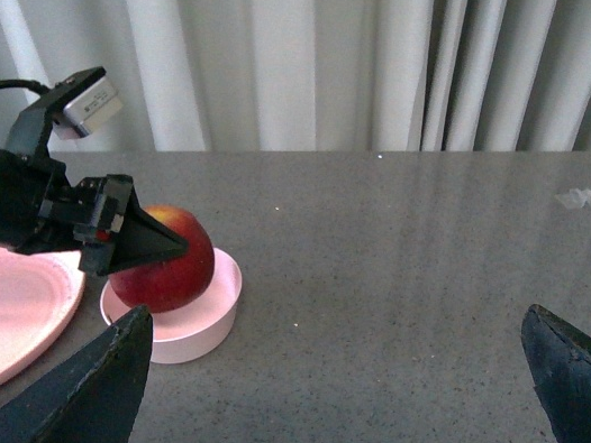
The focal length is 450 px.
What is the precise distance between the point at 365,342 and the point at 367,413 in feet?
0.223

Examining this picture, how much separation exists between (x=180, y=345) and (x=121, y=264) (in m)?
0.085

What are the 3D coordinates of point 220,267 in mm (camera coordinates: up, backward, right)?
(-44, -426, -71)

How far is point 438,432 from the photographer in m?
0.319

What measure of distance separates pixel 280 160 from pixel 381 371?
39.8 centimetres

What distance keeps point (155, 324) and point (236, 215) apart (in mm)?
192

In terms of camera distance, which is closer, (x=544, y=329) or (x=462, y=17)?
(x=544, y=329)

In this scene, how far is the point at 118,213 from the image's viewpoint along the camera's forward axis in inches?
11.11

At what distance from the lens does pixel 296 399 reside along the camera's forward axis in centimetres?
34.3

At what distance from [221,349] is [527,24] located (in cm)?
56.0

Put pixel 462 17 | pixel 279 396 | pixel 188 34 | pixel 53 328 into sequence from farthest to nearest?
1. pixel 188 34
2. pixel 462 17
3. pixel 53 328
4. pixel 279 396

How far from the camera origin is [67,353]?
38.0 centimetres

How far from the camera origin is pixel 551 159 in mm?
681

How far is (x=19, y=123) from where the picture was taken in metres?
0.283

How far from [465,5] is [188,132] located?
17.15 inches

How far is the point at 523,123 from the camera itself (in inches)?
27.27

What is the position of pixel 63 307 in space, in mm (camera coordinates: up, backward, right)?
(-79, -409, -212)

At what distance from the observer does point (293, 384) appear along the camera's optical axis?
13.94 inches

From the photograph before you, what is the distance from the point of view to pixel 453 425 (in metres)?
0.323

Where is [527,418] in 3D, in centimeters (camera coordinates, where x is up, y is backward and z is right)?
(-14.6, -32.7, 17.1)

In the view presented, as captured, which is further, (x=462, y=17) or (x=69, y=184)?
(x=462, y=17)

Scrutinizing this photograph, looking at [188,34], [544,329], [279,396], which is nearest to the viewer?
[544,329]

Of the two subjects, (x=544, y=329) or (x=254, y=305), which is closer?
(x=544, y=329)
